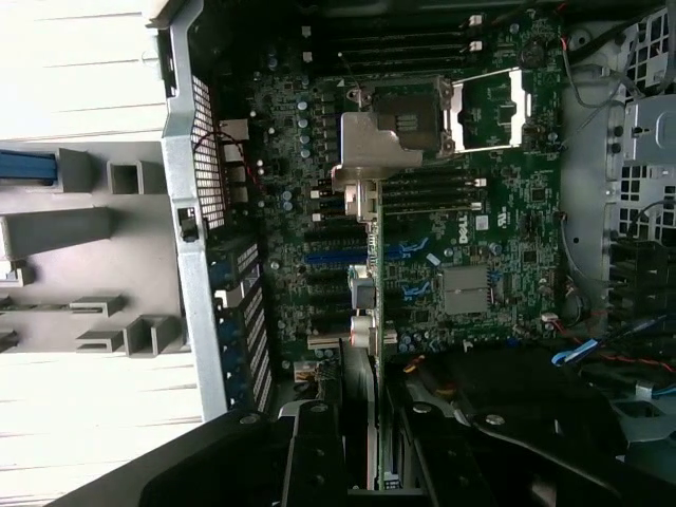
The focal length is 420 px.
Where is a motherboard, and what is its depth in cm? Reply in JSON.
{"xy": [468, 224], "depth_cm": 39.1}
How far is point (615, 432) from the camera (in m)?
0.289
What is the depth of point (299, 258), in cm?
39.5
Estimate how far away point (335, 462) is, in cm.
8.0
